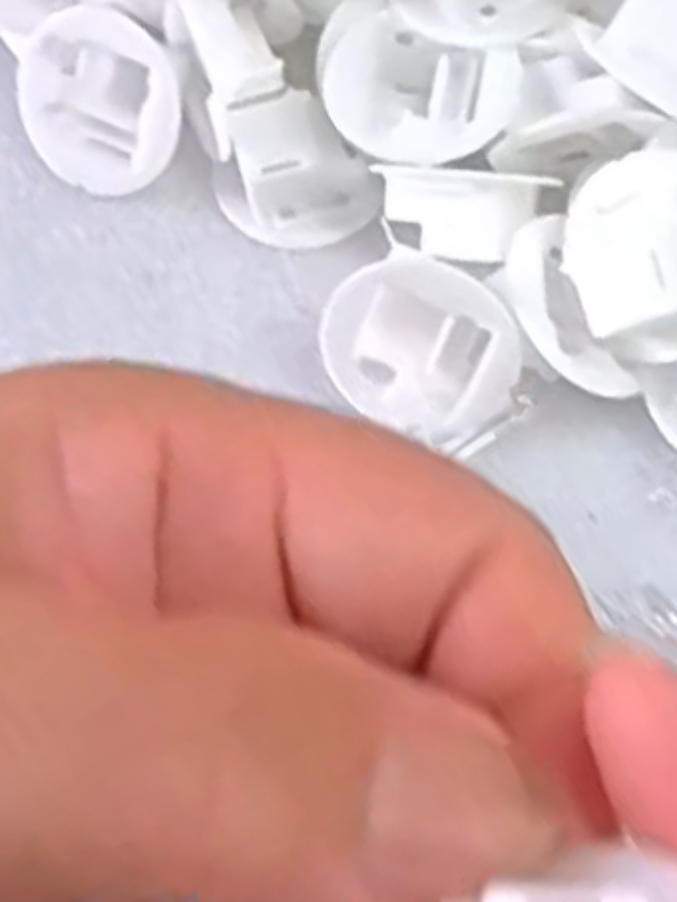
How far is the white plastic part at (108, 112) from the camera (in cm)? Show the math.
Edges: (102, 6), (102, 197)
True span ≈ 3.6 cm
Span in pixels = 197 − 6 = 191 px
Focal length ≈ 1350 px
Depth = focal length × true span / span in pixels = 1350 × 3.6 / 191 = 25.4 cm
